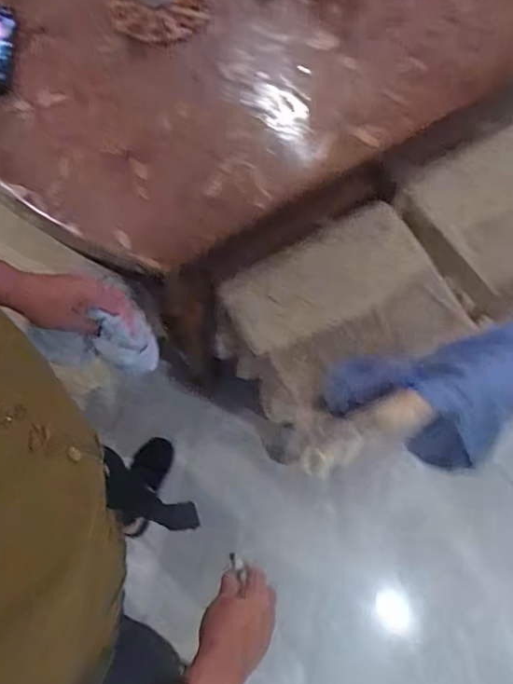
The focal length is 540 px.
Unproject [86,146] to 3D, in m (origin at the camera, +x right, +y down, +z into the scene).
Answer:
(-0.249, -0.287, 0.794)

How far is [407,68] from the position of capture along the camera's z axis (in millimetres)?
800

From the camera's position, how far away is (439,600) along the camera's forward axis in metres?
1.293

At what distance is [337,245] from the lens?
1.138 meters

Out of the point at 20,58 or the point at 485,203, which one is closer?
the point at 20,58

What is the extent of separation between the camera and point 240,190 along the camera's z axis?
0.783 metres

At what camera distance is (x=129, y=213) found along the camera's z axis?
0.752 meters

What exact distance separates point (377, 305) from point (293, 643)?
0.805m

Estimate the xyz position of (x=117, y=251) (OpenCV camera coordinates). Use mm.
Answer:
(-191, -125, 747)

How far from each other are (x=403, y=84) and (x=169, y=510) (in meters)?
0.687

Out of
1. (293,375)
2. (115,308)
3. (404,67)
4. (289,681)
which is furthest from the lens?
(289,681)

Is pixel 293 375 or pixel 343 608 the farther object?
pixel 343 608

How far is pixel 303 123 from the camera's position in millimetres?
870

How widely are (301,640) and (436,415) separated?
3.082 ft

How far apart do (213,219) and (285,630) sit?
0.996m

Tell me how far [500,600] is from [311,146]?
1136mm

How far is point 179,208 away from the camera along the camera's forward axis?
77.2 centimetres

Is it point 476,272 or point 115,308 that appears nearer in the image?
point 115,308

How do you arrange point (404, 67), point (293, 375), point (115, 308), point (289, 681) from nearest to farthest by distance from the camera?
point (115, 308)
point (404, 67)
point (293, 375)
point (289, 681)

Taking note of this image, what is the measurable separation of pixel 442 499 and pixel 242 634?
96.9 centimetres

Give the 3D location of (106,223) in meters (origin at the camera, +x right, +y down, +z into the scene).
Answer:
(-0.205, -0.164, 0.745)

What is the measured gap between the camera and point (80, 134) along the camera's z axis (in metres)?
0.800

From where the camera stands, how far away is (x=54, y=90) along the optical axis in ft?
2.718
